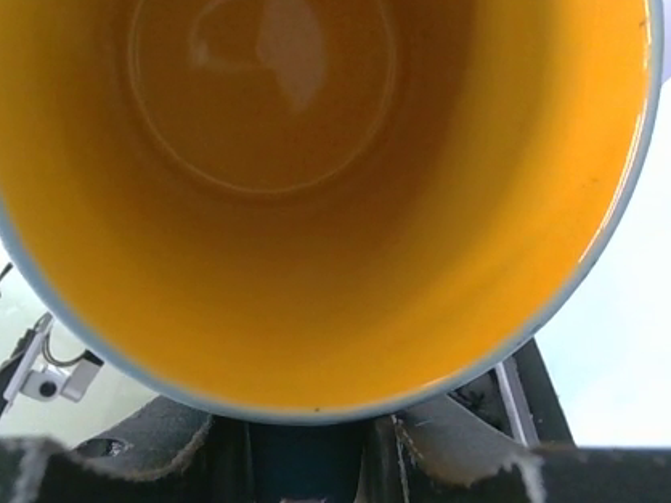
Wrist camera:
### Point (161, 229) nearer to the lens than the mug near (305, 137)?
yes

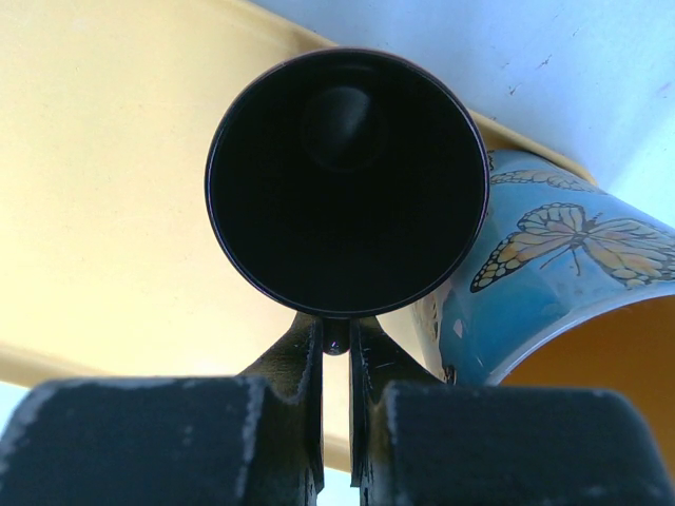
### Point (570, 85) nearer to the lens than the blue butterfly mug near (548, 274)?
no

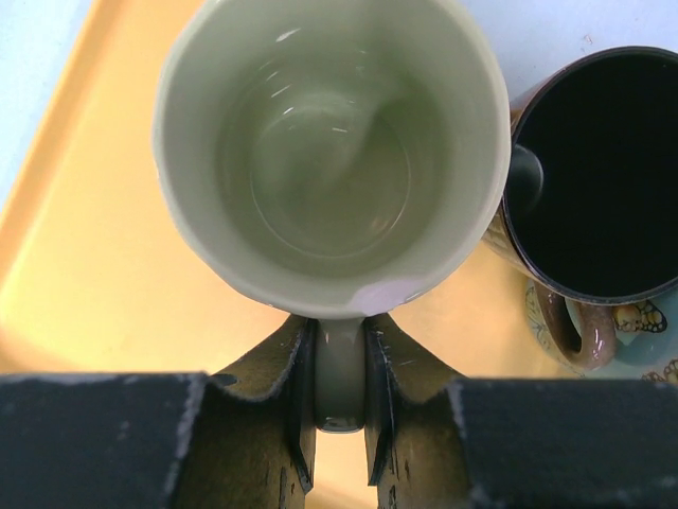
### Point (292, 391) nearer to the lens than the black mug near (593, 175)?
yes

